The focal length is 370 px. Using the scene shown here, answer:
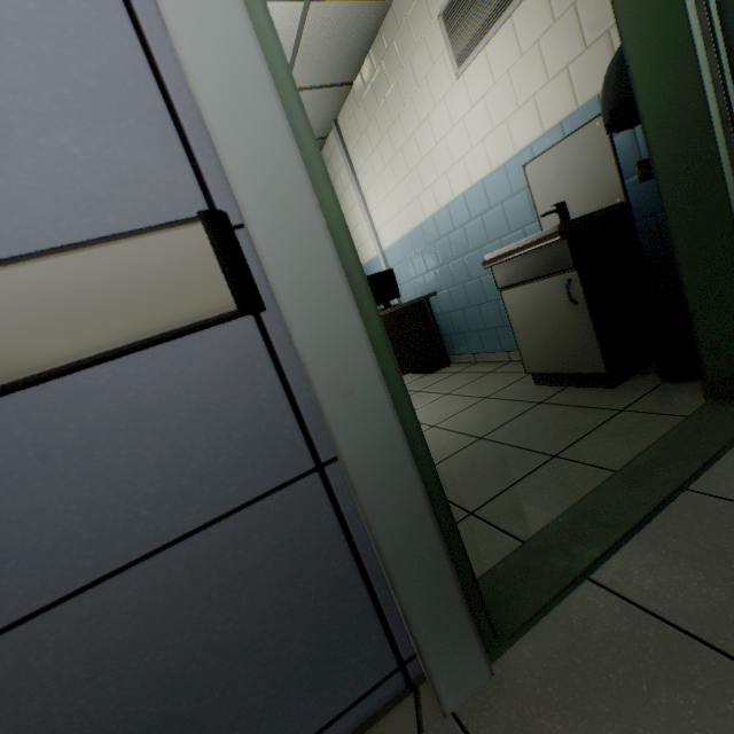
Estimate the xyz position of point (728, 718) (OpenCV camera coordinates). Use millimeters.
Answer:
(643, 625, 652)

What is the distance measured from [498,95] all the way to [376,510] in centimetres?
306

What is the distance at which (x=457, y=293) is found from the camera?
3844 millimetres

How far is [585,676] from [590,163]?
2584 mm

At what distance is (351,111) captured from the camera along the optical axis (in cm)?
425

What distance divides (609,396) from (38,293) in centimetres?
239

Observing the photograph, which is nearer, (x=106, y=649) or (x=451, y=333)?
(x=106, y=649)

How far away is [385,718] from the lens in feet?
2.52

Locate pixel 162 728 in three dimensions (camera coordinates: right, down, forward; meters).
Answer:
(-0.35, 0.62, 0.63)

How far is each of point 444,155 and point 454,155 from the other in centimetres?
14

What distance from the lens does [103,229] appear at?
609 millimetres

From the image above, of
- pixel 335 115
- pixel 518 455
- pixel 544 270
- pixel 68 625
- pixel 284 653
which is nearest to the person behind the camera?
pixel 68 625

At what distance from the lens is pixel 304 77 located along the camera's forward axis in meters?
3.63

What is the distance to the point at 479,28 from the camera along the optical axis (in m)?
2.55

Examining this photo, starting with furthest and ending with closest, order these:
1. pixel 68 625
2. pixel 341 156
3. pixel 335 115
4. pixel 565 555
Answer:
pixel 341 156
pixel 335 115
pixel 565 555
pixel 68 625

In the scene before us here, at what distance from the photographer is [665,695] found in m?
0.71

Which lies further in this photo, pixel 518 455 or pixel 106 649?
pixel 518 455

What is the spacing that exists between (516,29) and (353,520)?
3.11 meters

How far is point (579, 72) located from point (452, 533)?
268cm

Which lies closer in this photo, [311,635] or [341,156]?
[311,635]

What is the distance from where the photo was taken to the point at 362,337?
0.75 m

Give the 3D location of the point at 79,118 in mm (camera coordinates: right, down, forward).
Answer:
(-469, -405, 599)

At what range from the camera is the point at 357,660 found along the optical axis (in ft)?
2.52
